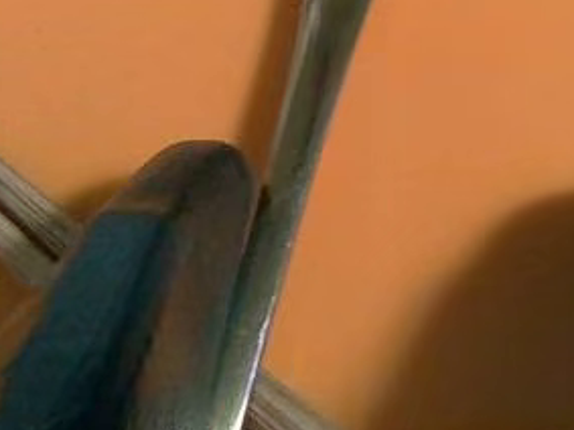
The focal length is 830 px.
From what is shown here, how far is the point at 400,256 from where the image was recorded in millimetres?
102

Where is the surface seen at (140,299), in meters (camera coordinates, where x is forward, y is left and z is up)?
(0.068, 0.012, -0.007)

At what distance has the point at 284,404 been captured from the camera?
9.6 cm

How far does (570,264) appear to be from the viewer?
0.325 ft

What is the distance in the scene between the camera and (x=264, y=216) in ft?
0.35

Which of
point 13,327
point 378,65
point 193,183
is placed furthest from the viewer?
point 378,65

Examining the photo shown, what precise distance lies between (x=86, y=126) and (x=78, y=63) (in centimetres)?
1.0

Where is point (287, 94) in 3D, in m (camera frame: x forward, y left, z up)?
(0.112, 0.000, 0.017)

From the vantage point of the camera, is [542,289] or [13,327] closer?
[13,327]

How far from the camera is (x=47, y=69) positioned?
0.12 m

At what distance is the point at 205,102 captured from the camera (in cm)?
11.4

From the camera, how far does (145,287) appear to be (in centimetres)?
7.0

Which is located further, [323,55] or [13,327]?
[323,55]

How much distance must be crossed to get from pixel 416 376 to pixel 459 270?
0.045 ft

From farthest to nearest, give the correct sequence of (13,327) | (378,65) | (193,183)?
(378,65), (193,183), (13,327)

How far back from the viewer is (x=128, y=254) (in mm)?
73

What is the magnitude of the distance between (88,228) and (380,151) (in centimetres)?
4.3

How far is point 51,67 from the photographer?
0.392 feet

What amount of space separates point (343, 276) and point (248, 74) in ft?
0.11

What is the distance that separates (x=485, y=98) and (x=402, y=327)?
33mm

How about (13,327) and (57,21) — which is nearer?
(13,327)

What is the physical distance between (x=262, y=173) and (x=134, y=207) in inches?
1.18

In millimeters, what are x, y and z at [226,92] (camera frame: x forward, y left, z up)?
(114, 8, 17)
